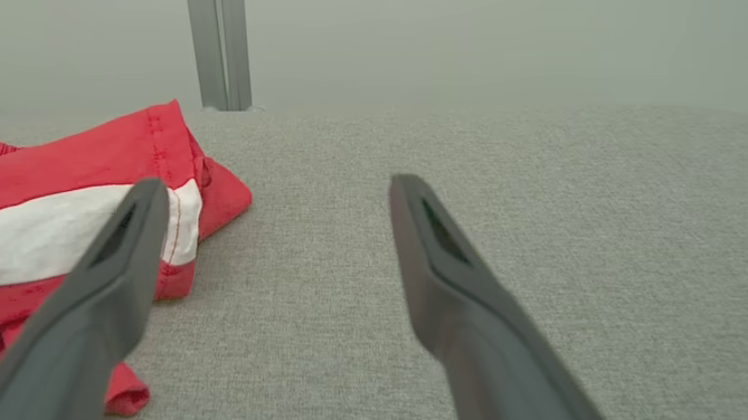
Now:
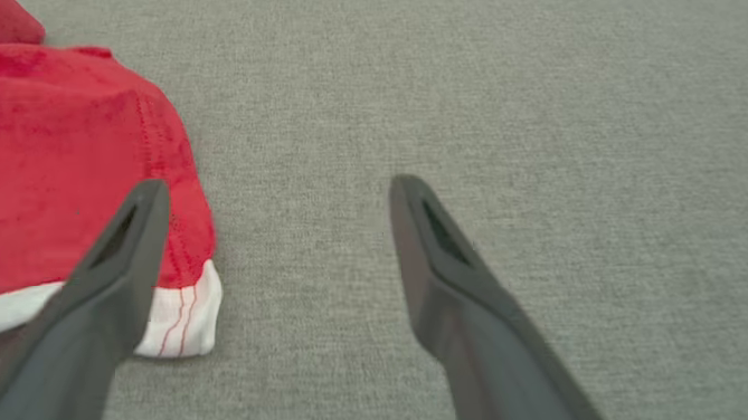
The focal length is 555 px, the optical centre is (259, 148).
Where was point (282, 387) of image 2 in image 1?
out of view
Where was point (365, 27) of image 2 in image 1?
hidden
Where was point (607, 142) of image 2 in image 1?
[631, 307]
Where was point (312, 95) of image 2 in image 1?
[369, 253]
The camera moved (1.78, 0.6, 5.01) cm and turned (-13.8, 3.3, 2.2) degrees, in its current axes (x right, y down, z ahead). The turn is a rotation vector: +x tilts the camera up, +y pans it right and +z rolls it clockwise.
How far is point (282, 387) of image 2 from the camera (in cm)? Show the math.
Match in image 1: out of view, so can't triangulate
Depth by eye ~ 16.4 cm
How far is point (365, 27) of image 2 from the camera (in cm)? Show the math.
Match in image 1: hidden, so can't triangulate
Depth by eye ~ 29.7 cm
